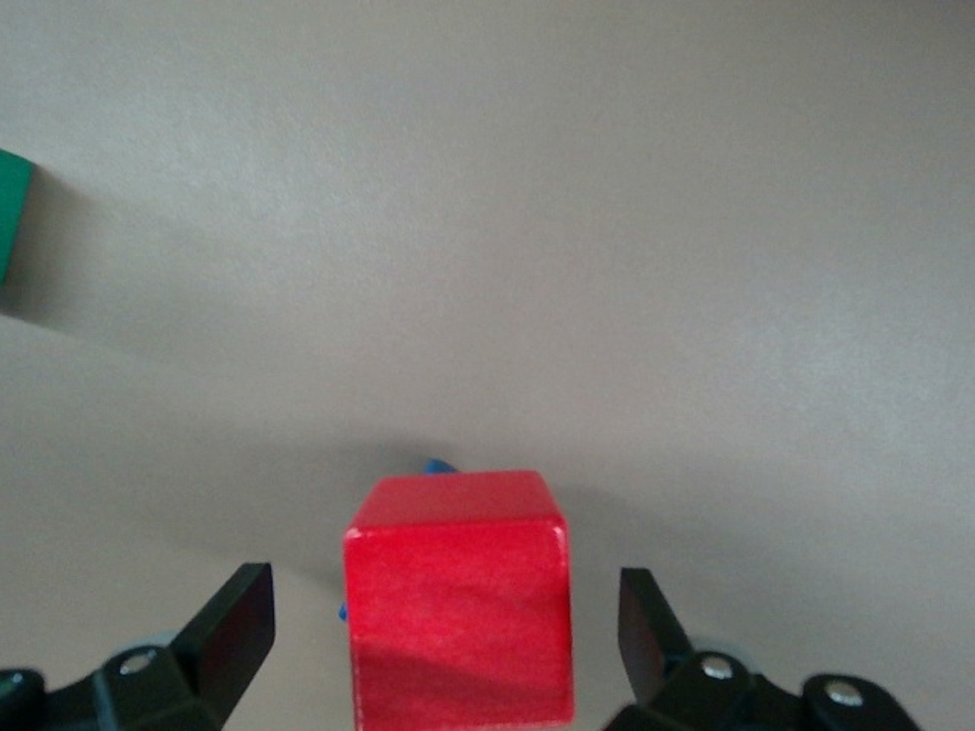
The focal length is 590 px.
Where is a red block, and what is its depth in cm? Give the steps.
Location: (454, 556)
Opposite edges: (348, 605), (568, 597)
Apparent size = √((568 - 348)² + (605 - 597)²) = 220 px
Physical size ≈ 5.1 cm
Distance from the camera = focal length × physical size / apparent size = 590 × 5.1 / 220 = 13.7 cm
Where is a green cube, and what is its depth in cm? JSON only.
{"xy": [15, 194], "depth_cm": 21.5}
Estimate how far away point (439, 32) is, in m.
0.218
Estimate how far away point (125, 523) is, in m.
0.227
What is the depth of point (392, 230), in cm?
22.2
